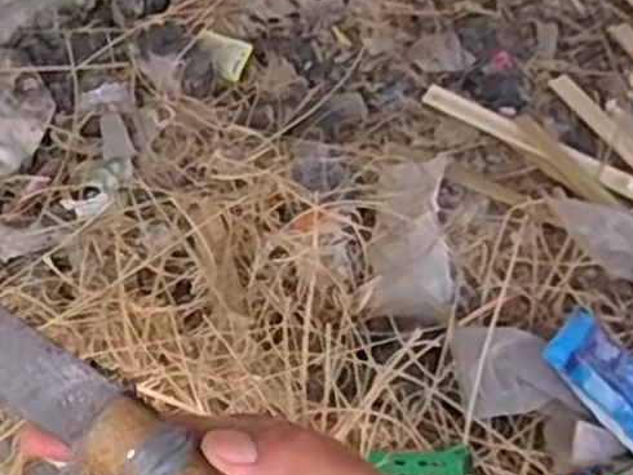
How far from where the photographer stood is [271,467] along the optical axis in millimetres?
302

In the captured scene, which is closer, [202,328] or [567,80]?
[202,328]

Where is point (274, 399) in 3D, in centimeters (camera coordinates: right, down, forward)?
(-4.2, 15.9, 85.6)

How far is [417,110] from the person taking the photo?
1.293 metres

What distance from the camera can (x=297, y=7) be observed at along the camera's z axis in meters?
1.463

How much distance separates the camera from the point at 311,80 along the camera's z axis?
1373 millimetres

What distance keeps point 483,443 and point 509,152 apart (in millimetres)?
460

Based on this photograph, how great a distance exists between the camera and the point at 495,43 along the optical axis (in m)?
1.421

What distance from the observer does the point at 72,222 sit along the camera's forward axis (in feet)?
3.665

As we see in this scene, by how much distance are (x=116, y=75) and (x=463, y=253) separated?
57.2 cm

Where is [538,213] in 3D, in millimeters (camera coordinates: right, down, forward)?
(265, -25, 1152)

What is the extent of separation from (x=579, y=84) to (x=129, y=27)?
0.651 m

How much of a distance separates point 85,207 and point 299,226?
0.280m

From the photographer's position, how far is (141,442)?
294mm

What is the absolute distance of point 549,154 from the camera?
1213 mm

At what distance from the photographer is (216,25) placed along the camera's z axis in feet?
4.535

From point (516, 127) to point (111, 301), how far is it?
0.601 metres

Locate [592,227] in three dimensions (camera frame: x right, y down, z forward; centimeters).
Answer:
(30.3, -0.7, 106.4)
